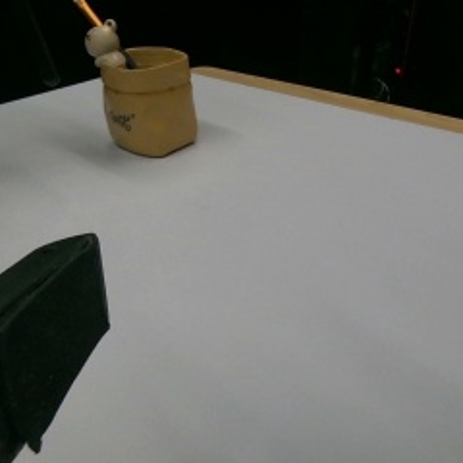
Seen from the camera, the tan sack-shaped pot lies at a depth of 13.2 in.
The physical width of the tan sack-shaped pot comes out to 3.0 in.
